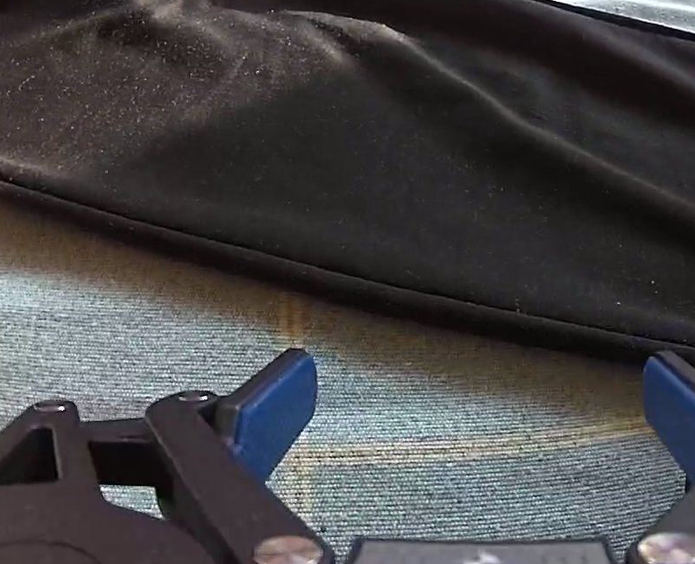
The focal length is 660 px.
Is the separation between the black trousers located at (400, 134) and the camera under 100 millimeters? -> No
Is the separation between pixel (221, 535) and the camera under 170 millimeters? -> Yes
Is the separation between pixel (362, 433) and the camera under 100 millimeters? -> No
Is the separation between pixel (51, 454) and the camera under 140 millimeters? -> Yes
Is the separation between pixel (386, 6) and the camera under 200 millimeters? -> No
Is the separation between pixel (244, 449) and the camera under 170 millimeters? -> Yes
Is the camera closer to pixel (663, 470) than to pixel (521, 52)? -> Yes
